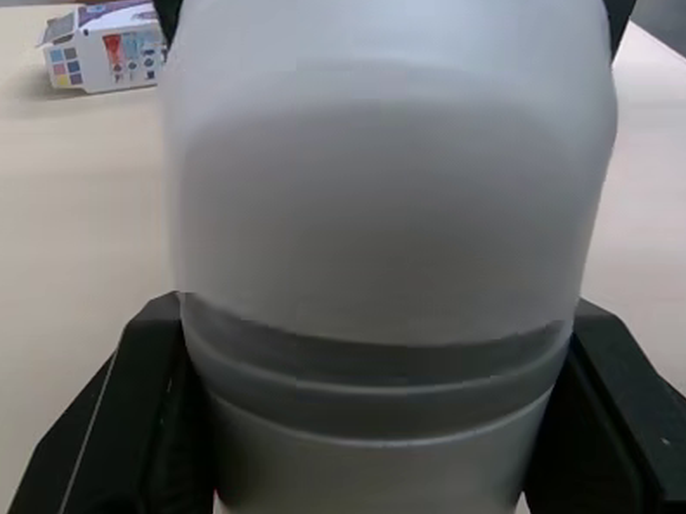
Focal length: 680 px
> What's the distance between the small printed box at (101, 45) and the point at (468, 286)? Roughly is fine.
36 cm
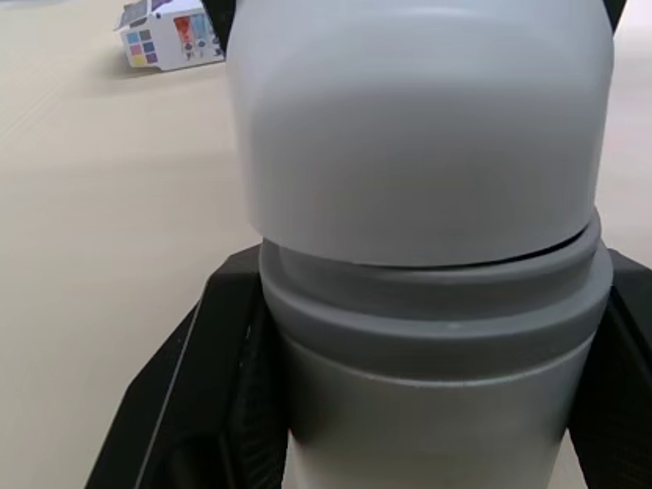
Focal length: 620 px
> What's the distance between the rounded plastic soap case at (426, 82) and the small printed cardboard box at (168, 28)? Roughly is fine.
35 cm
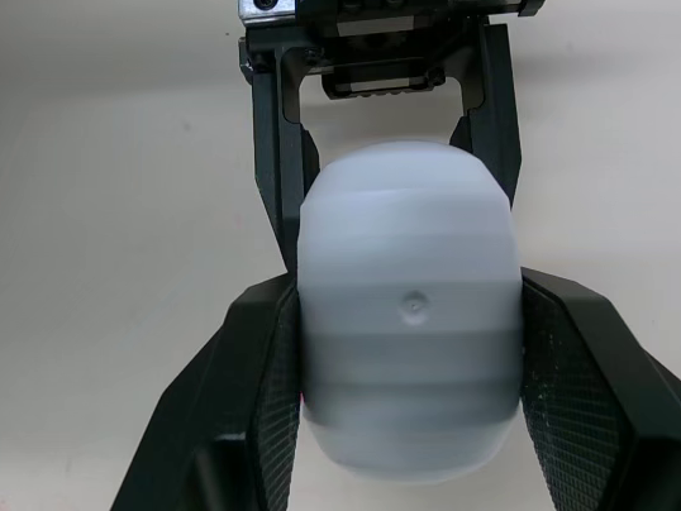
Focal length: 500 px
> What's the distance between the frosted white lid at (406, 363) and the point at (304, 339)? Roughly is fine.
2 cm
